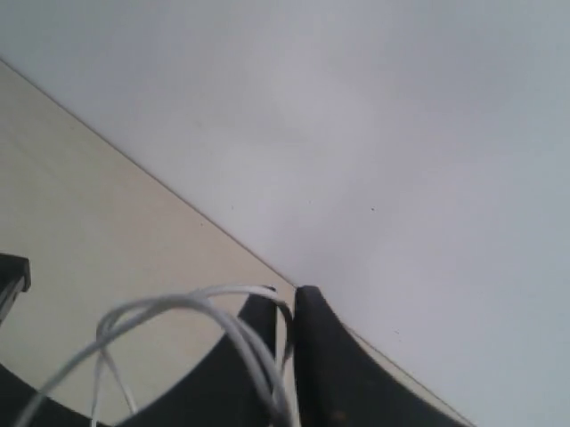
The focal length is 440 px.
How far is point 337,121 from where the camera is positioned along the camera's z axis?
42.2 cm

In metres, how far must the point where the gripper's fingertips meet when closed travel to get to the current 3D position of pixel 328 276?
0.40

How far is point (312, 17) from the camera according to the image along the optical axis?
15.49 inches

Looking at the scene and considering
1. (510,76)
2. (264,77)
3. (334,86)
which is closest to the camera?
(510,76)

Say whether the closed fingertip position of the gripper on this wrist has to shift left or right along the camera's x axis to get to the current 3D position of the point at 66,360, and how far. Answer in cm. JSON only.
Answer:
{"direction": "left", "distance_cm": 19.9}

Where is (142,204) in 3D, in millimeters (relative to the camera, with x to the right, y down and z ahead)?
(-189, 10, 588)

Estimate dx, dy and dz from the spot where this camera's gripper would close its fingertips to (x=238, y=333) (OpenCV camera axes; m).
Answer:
(-0.009, -0.004, -0.030)

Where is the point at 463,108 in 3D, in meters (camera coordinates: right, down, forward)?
(0.143, -0.070, 0.352)

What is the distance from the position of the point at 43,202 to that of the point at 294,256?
0.32 m

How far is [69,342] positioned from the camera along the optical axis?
0.42m

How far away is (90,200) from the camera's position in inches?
22.28

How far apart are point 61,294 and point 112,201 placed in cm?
15.1

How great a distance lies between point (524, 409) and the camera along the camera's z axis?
433 millimetres

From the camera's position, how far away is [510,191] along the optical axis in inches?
14.04

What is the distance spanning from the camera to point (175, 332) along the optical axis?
46.0 cm

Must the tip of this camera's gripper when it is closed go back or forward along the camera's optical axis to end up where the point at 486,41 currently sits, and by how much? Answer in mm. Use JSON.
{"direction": "forward", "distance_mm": 204}

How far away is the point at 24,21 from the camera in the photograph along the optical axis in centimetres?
66.2

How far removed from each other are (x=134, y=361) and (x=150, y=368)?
0.053 feet

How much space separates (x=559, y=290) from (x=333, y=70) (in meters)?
0.27

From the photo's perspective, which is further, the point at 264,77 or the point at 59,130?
the point at 59,130

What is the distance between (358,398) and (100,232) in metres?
0.52

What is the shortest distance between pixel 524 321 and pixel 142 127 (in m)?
0.50

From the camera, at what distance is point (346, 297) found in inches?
20.14

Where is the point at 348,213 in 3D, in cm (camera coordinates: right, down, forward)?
(6.8, 1.8, 45.9)

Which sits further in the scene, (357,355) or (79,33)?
(79,33)

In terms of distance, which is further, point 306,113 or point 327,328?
point 306,113

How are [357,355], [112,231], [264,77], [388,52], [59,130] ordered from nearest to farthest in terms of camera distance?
1. [357,355]
2. [388,52]
3. [264,77]
4. [112,231]
5. [59,130]
